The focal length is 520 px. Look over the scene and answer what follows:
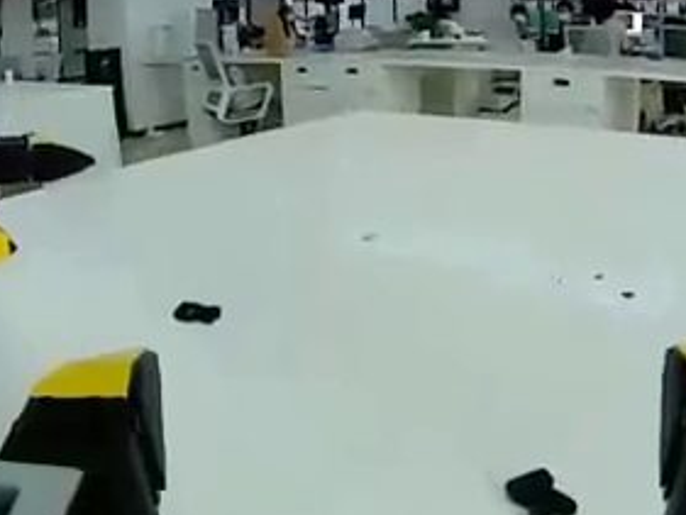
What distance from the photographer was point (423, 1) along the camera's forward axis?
4.105m

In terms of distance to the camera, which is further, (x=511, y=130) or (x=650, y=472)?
(x=511, y=130)

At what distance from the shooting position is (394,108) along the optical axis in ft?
8.689

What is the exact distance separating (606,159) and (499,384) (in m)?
0.523

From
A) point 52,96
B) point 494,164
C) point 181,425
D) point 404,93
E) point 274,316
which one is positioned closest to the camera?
point 181,425

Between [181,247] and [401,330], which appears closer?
[401,330]

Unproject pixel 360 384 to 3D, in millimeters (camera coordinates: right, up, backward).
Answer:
(8, -72, -288)

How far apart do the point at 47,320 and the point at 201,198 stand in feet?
0.939

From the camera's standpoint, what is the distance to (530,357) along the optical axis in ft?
0.957

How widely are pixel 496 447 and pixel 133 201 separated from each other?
1.679ft

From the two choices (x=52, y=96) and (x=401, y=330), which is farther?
(x=52, y=96)

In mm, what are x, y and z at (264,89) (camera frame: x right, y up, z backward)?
(-508, 1039, -3114)

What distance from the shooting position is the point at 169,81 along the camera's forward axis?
415.6 cm

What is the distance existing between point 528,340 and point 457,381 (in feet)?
0.193

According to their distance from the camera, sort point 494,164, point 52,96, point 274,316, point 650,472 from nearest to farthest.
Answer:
point 650,472
point 274,316
point 494,164
point 52,96

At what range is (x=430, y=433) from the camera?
249 millimetres

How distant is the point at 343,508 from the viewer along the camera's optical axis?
0.211 meters

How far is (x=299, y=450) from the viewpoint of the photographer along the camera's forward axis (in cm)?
24.5

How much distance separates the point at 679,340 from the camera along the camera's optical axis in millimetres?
277

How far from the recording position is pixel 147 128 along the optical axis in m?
4.215

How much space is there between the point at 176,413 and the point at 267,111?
3.133 metres

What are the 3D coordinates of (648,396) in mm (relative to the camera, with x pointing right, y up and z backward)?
(160, -85, -242)

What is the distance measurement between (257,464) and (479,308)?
0.607 ft
